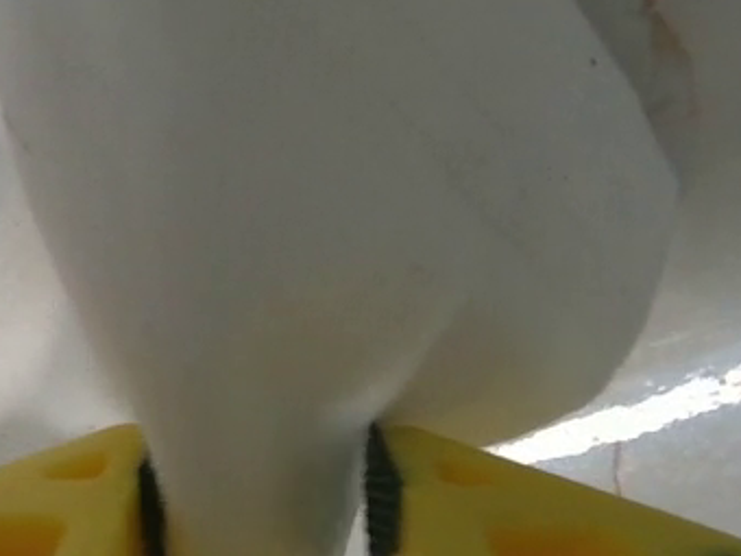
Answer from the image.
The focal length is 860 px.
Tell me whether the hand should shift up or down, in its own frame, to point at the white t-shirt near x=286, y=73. It's up in the gripper's frame.
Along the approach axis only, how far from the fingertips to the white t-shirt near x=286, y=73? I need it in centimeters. About 3.7 cm, forward only.
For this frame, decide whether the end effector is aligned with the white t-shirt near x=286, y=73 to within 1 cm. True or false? False.
